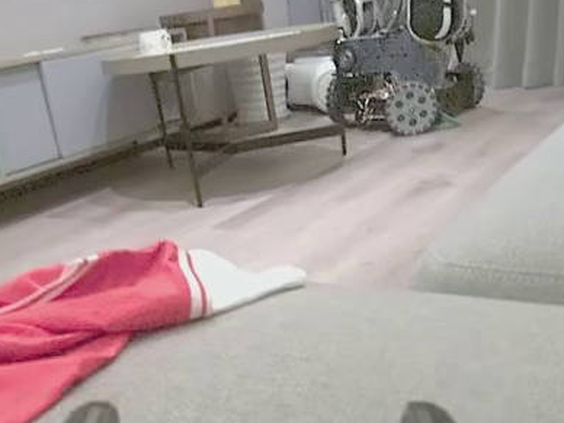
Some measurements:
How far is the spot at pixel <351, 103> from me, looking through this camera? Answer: 324.3 centimetres
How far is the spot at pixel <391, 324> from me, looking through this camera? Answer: 44.0 centimetres
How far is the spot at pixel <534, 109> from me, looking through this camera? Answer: 318.9 centimetres
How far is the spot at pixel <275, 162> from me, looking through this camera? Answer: 278.6 centimetres
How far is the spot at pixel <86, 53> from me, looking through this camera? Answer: 261.5 centimetres
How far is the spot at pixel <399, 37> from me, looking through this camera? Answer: 312.9 centimetres
